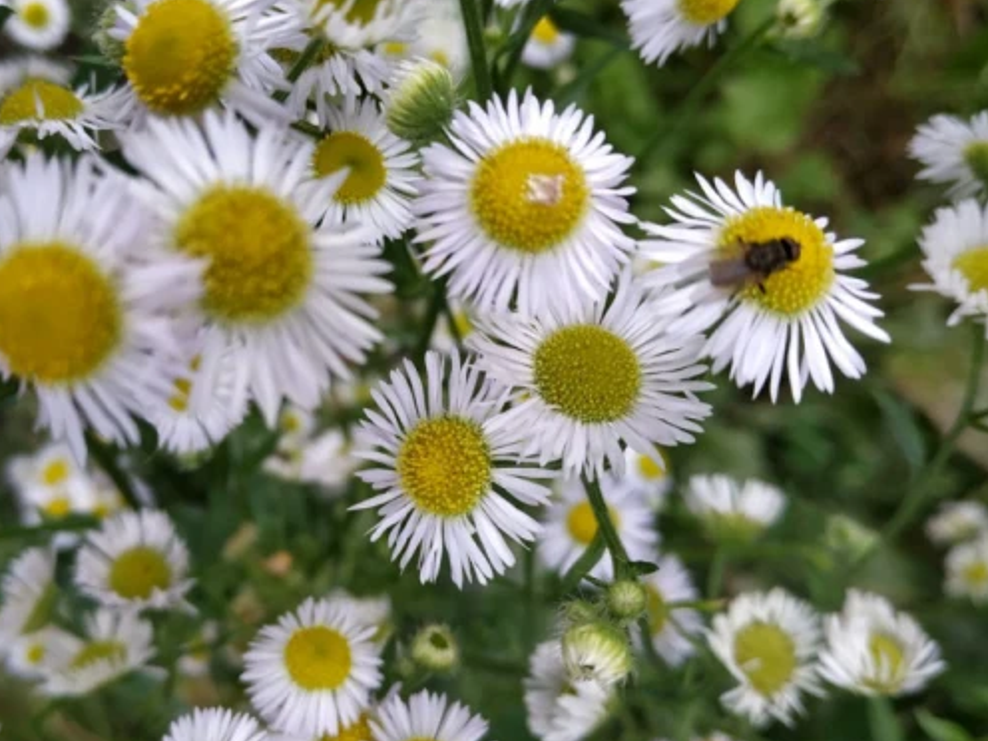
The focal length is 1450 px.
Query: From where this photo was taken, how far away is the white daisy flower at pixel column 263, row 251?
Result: Maybe 3.5 in.
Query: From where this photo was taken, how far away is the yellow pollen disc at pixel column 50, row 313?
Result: Maybe 3.5 in.
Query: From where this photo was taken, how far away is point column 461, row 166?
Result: Maybe 4.2 in.
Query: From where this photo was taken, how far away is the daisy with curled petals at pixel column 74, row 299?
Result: Maybe 3.5 in.
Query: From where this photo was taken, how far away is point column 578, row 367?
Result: Maybe 4.4 in.
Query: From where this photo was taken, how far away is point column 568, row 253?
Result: Maybe 4.2 in.
